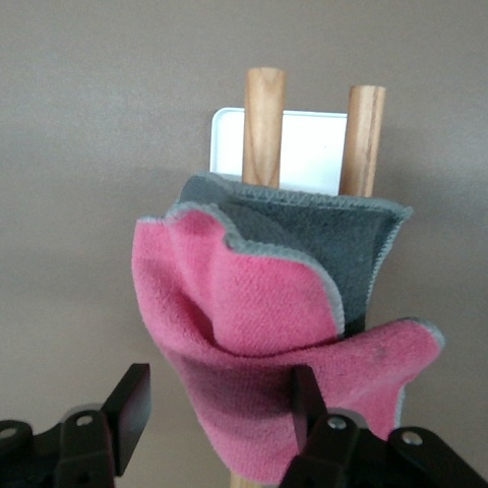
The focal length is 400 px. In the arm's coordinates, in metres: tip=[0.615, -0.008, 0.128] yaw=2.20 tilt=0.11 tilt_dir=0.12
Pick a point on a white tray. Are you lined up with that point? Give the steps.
White tray: pixel (313, 134)
Spot straight below the gripper: (220, 397)
Offset right in the image ≈ 0.051 m
Offset up in the image ≈ 0.116 m
Image right, in the arm's axes = (cos(yaw), sin(yaw)) = (cos(2.20), sin(2.20)) = (-0.589, 0.808)
Image up, in the arm's axes = (-sin(yaw), cos(yaw)) = (-0.808, -0.589)
Move = offset right · image right + offset up · image up = 0.051 · (-0.589, 0.808) + 0.116 · (-0.808, -0.589) = (-0.124, -0.027) m
Target = tip + move = (0.615, -0.008) + (-0.124, -0.027) = (0.491, -0.035) m
Distance to move = √((-0.124)² + (-0.027)²) = 0.127 m
Lined up (within 0.02 m)? 0.127 ≥ 0.02, so no
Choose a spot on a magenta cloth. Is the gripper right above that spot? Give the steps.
Magenta cloth: pixel (234, 317)
Spot straight below the gripper: (220, 397)
Offset right in the image ≈ 0.008 m
Offset up in the image ≈ 0.038 m
Image right, in the arm's axes = (cos(yaw), sin(yaw)) = (cos(2.20), sin(2.20)) = (-0.589, 0.808)
Image up, in the arm's axes = (-sin(yaw), cos(yaw)) = (-0.808, -0.589)
Move = offset right · image right + offset up · image up = 0.008 · (-0.589, 0.808) + 0.038 · (-0.808, -0.589) = (-0.035, -0.016) m
Target = tip + move = (0.615, -0.008) + (-0.035, -0.016) = (0.580, -0.024) m
Distance to move = √((-0.035)² + (-0.016)²) = 0.038 m
Lined up (within 0.02 m)? 0.038 ≥ 0.02, so no
